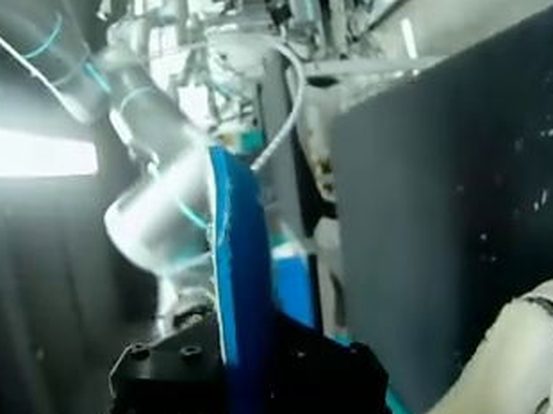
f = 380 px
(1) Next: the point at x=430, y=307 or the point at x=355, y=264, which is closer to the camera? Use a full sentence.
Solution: Between the point at x=355, y=264 and the point at x=430, y=307, the nearer to the camera turns out to be the point at x=430, y=307.
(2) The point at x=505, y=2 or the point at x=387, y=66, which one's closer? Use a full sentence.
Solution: The nearer to the camera, of the point at x=387, y=66 and the point at x=505, y=2, is the point at x=505, y=2.
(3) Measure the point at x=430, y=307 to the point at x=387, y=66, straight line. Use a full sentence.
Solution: The actual distance between the point at x=430, y=307 and the point at x=387, y=66 is close to 1212 mm.
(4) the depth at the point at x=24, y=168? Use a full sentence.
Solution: The z-distance from the camera to the point at x=24, y=168 is 2278 mm.
